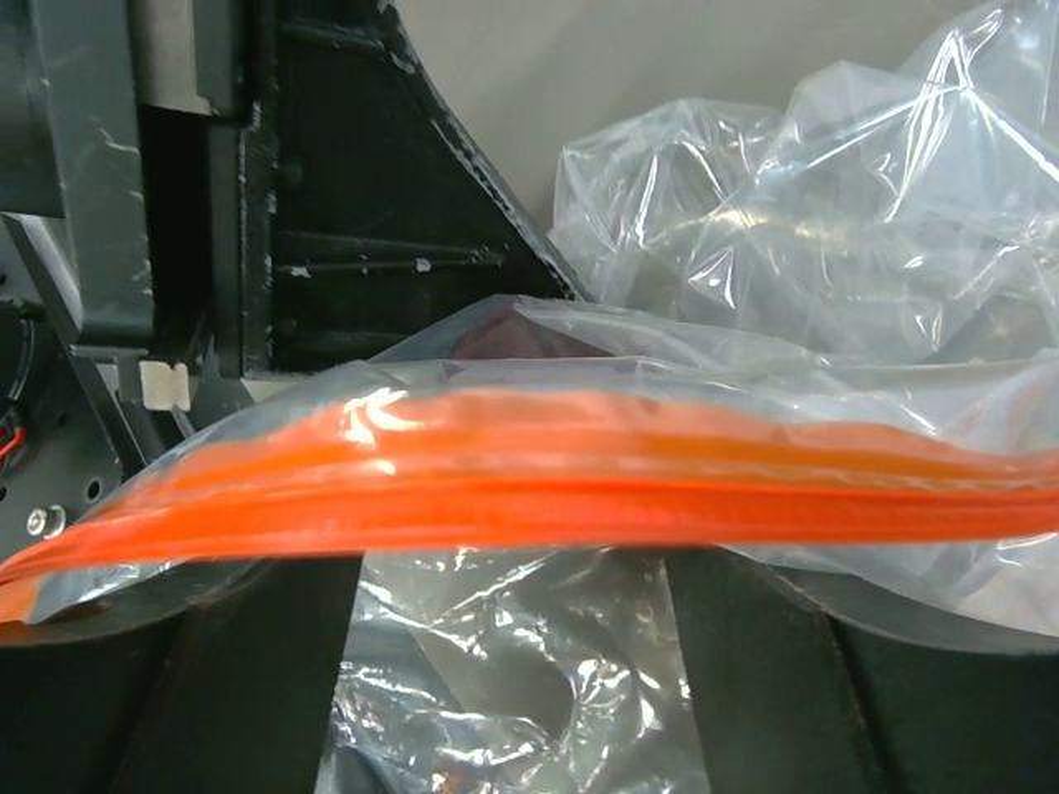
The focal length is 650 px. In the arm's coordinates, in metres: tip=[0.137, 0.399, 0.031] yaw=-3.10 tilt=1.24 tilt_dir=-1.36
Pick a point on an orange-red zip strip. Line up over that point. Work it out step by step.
Orange-red zip strip: at (546, 472)
Spot straight below the gripper: (549, 505)
Gap right in the picture ≈ 0.032 m
Gap up in the picture ≈ -0.009 m (as if seen from straight overhead; perspective puts the point's pixel above the landing spot)
Picture right, in the arm's axes = (cos(yaw), sin(yaw)) = (cos(-3.10), sin(-3.10)) = (-0.999, -0.042)
Picture up, in the arm's axes = (-sin(yaw), cos(yaw)) = (0.042, -0.999)
Move = gap right · picture right + gap up · picture up = 0.032 · (-0.999, -0.042) + (-0.009) · (0.042, -0.999) = (-0.032, 0.008) m
New position = tip + move = (0.137, 0.399) + (-0.032, 0.008) = (0.105, 0.407) m
Distance to move = √((-0.032)² + 0.008²) = 0.033 m
Lined up to begin with (within 0.02 m)? 0.033 ≥ 0.02, so no
